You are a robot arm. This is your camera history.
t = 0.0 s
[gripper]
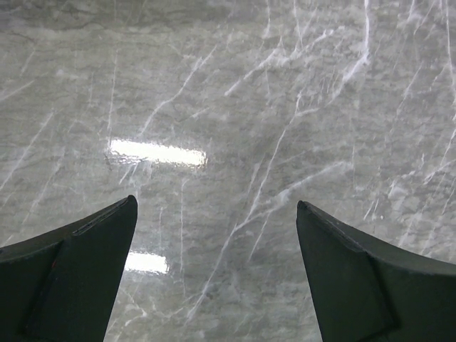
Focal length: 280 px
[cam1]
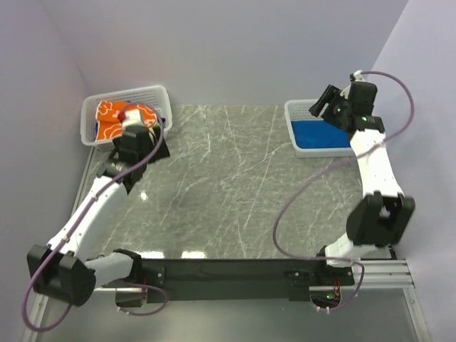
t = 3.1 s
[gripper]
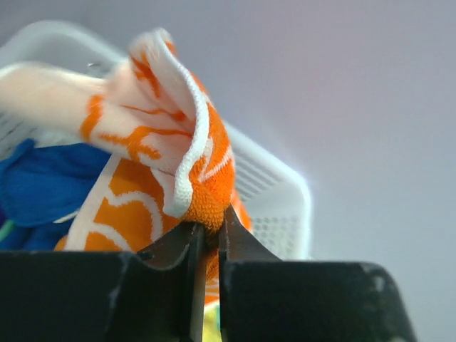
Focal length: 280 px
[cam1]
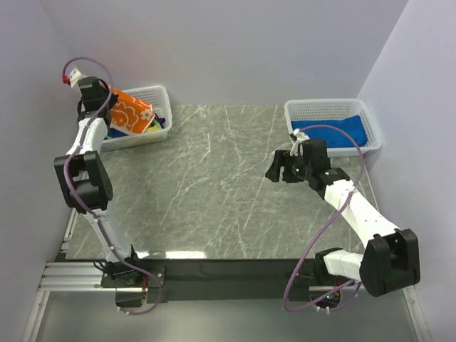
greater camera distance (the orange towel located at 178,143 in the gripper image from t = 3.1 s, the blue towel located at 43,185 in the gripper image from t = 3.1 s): The blue towel
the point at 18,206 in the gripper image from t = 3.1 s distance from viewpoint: 205 mm
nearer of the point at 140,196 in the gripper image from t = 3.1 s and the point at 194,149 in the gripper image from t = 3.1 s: The point at 194,149 in the gripper image from t = 3.1 s
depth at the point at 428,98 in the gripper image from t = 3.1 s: 224 mm
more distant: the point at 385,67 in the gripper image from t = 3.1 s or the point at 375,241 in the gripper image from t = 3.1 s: The point at 375,241 in the gripper image from t = 3.1 s
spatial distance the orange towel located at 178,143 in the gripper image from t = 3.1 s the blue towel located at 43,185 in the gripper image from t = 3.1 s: 146 mm
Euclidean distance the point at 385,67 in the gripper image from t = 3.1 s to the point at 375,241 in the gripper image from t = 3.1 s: 260 mm
